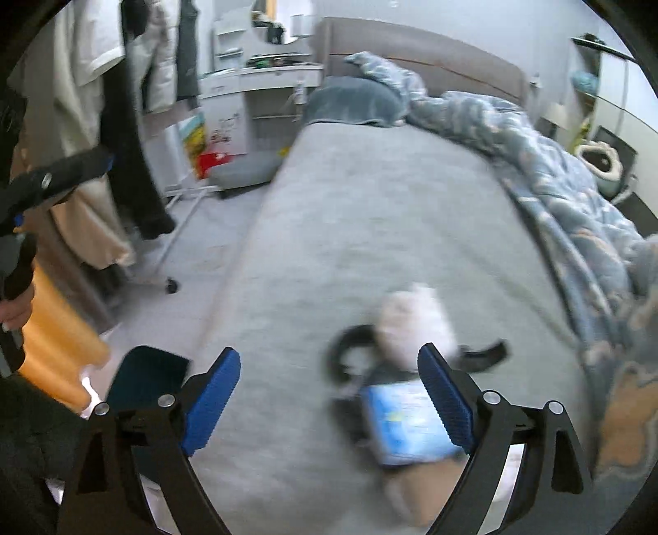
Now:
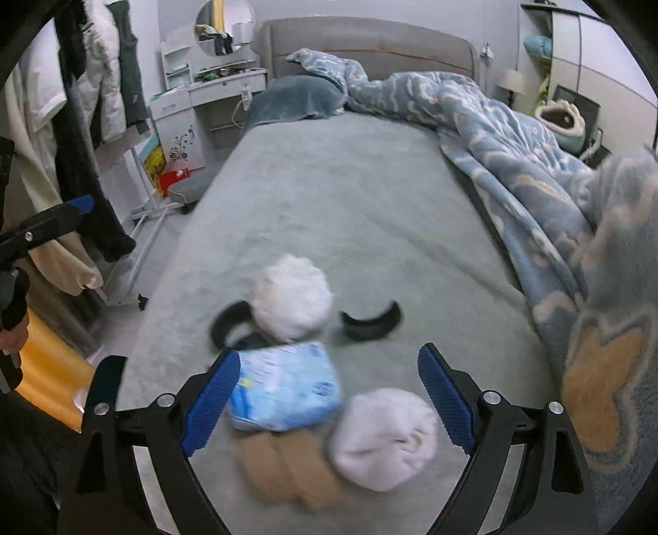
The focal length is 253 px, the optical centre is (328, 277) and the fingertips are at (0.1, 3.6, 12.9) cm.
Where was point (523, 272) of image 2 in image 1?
[580, 320]
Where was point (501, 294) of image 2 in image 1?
[561, 336]
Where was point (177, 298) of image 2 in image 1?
[270, 308]
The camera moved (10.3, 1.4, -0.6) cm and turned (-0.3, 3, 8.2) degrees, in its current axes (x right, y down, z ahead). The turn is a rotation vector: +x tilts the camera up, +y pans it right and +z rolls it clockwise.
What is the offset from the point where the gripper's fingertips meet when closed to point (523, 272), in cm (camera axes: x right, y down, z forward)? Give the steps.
Same point in image 1: (580, 320)
Lens distortion: too large to triangulate
Estimated depth ≈ 23.0 cm
Right of the camera ≈ 22.6 cm
Down from the camera ≈ -0.6 cm
From the fingertips = (right, down, depth) − fingertips = (22.6, -0.6, 23.0) − (0.1, 3.6, 12.9) = (22.5, -4.2, 10.1) cm
Would closing now pinch that exact spot? no
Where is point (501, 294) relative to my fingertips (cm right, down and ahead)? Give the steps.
Same point in image 1: (561, 336)
Lens distortion: too large to triangulate
Estimated depth ≈ 23.0 cm
Right of the camera ≈ 18.9 cm
Down from the camera ≈ 1.8 cm
From the fingertips = (right, down, depth) − fingertips = (18.9, 1.8, 23.0) − (0.1, 3.6, 12.9) = (18.8, -1.8, 10.1) cm
Would closing now pinch that exact spot? no
